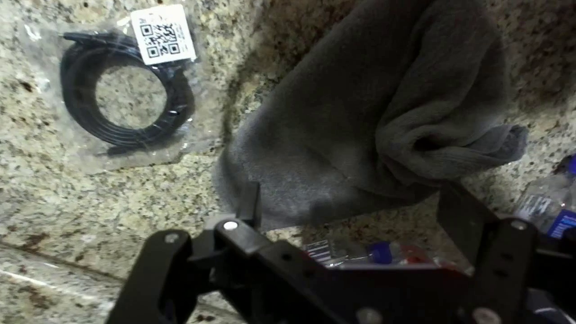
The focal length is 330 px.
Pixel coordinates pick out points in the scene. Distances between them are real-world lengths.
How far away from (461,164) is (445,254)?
22.8 centimetres

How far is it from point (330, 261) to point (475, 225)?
299 millimetres

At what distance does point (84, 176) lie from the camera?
420 millimetres

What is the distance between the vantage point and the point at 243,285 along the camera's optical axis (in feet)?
0.343

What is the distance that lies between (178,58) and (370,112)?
20.7 cm

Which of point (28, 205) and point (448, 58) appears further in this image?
point (28, 205)

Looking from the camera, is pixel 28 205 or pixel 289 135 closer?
pixel 289 135

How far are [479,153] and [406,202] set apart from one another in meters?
0.125

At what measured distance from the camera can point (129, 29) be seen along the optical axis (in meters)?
0.318

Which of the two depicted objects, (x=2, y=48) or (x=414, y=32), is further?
(x=2, y=48)

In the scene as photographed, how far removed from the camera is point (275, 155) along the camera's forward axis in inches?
15.00

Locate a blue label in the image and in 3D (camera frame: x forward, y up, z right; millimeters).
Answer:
(561, 224), at (383, -72, 315)

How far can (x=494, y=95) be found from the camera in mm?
337

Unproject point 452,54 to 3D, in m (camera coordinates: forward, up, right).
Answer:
(0.303, 0.099, 0.149)

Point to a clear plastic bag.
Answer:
(101, 160)

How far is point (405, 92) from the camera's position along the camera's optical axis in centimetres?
33.2

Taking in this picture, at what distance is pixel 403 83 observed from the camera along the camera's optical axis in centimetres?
33.1

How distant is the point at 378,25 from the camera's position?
1.010 ft

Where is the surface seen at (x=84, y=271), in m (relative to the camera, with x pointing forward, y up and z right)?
(0.382, -0.126, -0.238)
